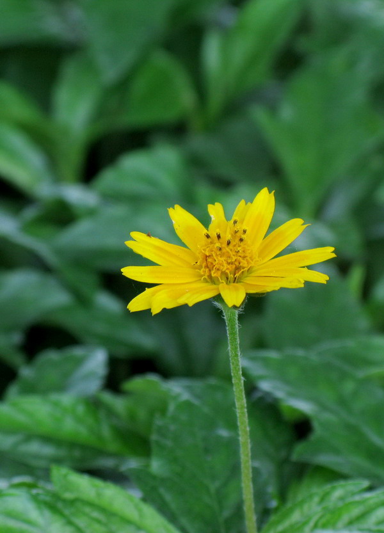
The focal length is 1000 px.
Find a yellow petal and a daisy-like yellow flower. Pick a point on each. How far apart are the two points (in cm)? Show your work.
Yellow petal: at (162, 274), depth ~ 12.7 cm
Daisy-like yellow flower: at (221, 258), depth ~ 13.2 cm
Difference in the image plane ~ 0.8 cm
Depth difference = 13.2 - 12.7 = 0.5 cm
Distance = sqrt(difference in the image plane**2 + depth difference**2) = sqrt(0.8**2 + 0.5**2) = 0.9 cm
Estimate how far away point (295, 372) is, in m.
0.166
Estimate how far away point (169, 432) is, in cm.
15.3
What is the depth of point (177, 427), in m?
0.154
